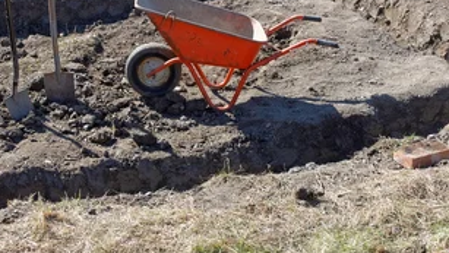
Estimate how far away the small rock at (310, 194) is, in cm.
486.3
